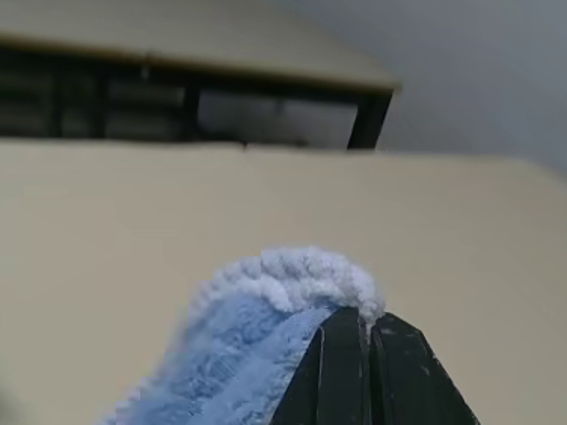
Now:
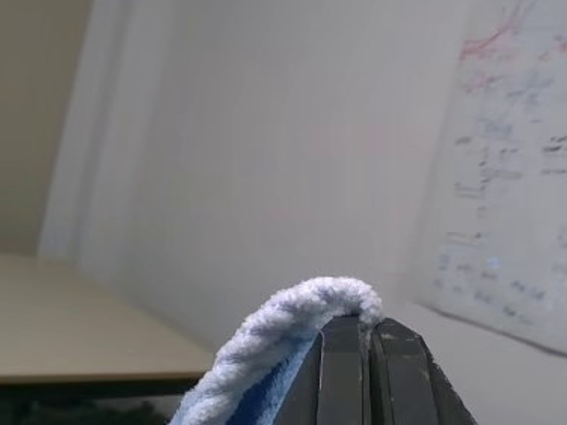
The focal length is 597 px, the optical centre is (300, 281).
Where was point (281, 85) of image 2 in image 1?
out of view
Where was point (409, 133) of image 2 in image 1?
out of view
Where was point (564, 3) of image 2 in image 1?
out of view
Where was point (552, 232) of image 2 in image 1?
out of view
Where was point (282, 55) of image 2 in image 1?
out of view
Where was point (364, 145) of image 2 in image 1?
out of view
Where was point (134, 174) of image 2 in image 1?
out of view
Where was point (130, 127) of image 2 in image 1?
out of view
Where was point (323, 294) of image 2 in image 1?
moved
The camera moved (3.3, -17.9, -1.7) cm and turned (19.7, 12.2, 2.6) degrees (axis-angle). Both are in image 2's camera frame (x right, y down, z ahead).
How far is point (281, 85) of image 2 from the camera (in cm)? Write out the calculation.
Same point in image 1: out of view, so can't triangulate
Estimated depth ≈ 184.6 cm
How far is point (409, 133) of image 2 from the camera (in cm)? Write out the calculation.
Same point in image 1: out of view, so can't triangulate
Estimated depth ≈ 153.4 cm
